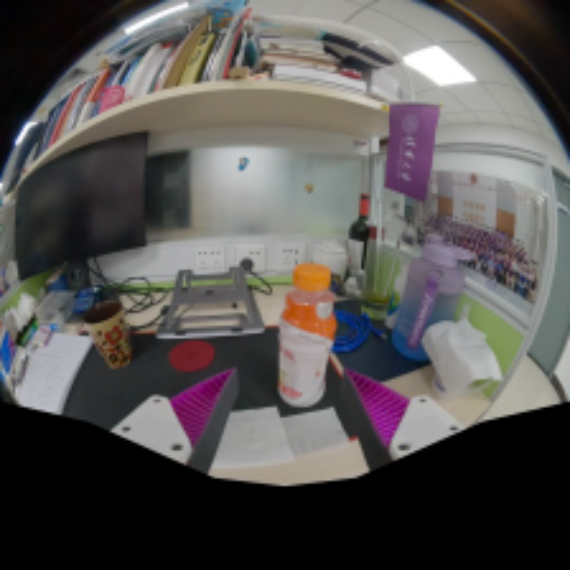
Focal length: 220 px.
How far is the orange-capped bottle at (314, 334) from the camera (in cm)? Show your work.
True span: about 5.9 cm
Edge pixels: (278, 334), (334, 334)
Span in pixels = 334 - 278 = 56 px
Depth = focal length * true span / span in pixels = 220 * 5.9 / 56 = 23.2 cm
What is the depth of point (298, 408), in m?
0.276
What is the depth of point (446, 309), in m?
0.288
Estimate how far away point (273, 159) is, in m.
0.545
